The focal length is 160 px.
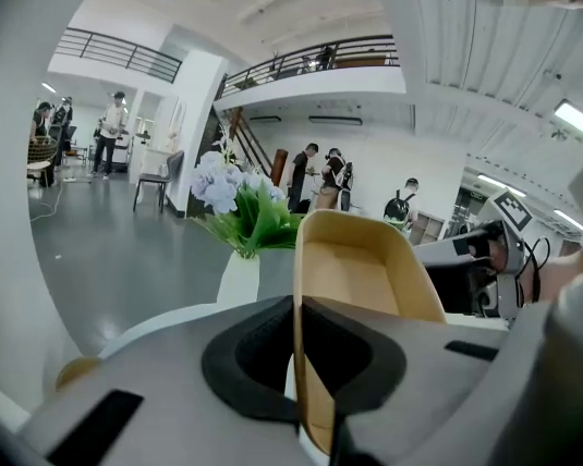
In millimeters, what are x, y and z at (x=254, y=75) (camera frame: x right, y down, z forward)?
(-1072, -4283, 3331)

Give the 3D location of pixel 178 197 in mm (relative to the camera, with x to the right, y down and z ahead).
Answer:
(-1409, -414, 1800)

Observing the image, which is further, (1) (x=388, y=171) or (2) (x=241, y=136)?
(2) (x=241, y=136)

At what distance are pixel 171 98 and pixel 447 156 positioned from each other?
17.445 feet

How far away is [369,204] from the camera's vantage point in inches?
116.75

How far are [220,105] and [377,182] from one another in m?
4.923

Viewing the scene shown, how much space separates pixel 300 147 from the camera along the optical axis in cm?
367.5

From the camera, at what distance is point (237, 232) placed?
0.733 feet

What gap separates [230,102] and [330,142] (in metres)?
3.055

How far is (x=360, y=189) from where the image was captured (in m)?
3.038

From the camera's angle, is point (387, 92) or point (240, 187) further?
point (387, 92)

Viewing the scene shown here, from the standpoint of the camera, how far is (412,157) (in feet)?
7.860

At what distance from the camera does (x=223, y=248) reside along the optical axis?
5.326 ft

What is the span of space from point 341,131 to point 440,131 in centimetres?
198.4

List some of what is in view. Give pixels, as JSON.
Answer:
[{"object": "container", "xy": [359, 277]}]

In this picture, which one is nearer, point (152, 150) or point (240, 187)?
point (240, 187)

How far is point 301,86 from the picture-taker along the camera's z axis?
227.3 cm

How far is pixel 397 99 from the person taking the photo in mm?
1588
